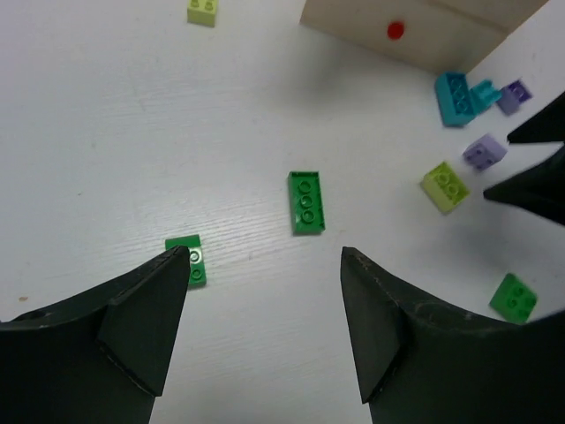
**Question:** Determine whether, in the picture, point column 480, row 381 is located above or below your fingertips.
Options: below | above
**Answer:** below

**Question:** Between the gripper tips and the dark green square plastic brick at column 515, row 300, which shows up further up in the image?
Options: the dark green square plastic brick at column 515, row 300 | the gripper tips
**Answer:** the gripper tips

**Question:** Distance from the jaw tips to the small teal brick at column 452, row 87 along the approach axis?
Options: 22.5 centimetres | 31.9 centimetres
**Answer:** 31.9 centimetres

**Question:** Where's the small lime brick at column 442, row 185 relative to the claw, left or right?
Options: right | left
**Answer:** right

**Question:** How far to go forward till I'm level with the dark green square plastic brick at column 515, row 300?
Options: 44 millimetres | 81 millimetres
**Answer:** 81 millimetres

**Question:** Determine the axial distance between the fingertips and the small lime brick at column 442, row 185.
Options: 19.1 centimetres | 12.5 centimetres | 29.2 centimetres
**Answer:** 19.1 centimetres

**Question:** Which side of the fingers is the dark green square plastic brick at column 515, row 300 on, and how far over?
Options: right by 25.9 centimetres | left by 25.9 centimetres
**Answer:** right by 25.9 centimetres

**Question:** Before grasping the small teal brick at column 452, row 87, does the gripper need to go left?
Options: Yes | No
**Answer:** No

